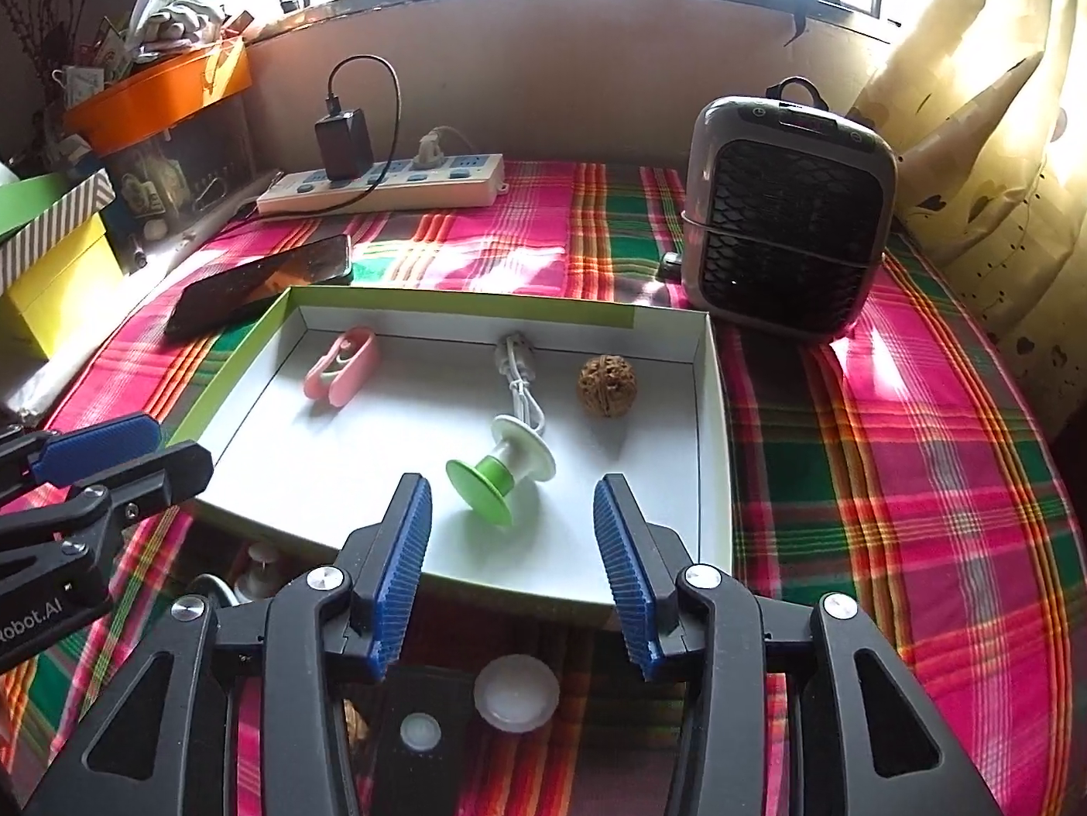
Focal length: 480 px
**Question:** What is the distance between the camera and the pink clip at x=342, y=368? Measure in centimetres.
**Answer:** I'd say 24.7 cm.

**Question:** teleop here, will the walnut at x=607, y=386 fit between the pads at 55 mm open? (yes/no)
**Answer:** Yes.

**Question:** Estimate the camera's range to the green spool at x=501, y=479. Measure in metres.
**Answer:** It's about 0.177 m away.

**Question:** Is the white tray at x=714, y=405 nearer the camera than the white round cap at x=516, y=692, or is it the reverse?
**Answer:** The white round cap is nearer the lens.

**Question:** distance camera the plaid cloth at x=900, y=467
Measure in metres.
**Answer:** It's roughly 0.181 m from the lens.

